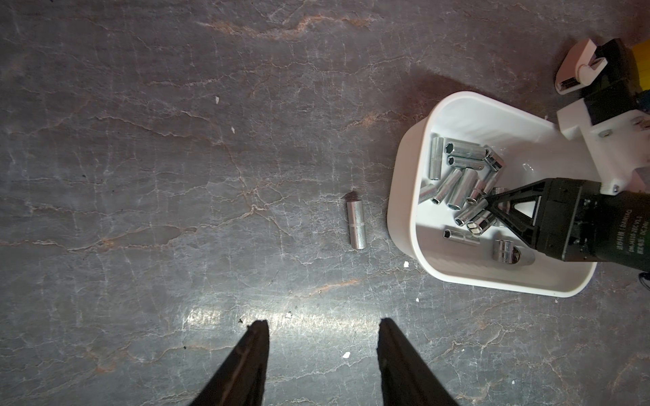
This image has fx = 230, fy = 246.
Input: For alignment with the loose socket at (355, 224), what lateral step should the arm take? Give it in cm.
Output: Should be 3.5 cm right.
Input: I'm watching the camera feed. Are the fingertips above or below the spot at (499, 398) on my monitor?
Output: The fingertips appear above the spot at (499, 398) in the image.
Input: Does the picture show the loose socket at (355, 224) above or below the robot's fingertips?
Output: In the picture, the loose socket at (355, 224) is above the robot's fingertips.
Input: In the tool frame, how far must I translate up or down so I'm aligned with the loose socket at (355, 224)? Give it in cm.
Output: The gripper should go 4.0 cm down.
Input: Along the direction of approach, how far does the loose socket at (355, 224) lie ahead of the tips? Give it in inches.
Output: 5.5 in more.
